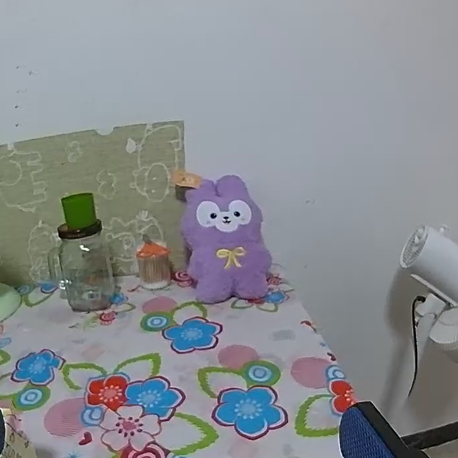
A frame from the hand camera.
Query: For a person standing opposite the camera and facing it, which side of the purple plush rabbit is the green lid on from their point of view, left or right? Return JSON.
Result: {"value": "right"}
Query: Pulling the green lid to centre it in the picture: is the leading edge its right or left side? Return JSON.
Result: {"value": "right"}
